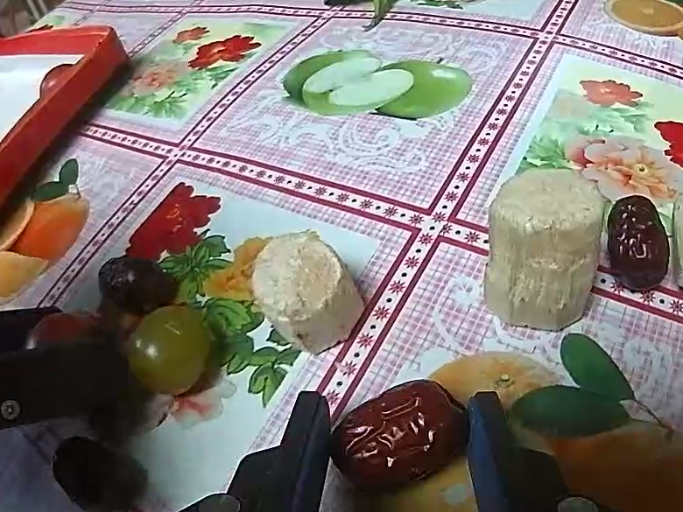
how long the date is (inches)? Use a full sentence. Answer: End to end, the date spans about 1.2 in.
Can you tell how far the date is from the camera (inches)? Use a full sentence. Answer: From the lens, the date is about 4.4 in away.
